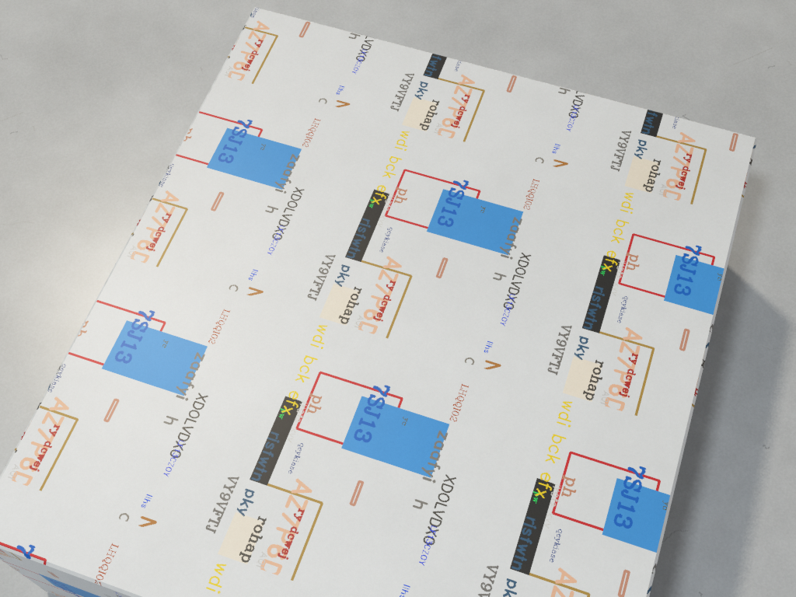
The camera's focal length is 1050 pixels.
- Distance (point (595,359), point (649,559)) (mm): 53
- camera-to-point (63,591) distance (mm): 293
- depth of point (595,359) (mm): 275
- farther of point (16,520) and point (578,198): point (578,198)
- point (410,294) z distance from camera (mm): 285
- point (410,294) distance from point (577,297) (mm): 45
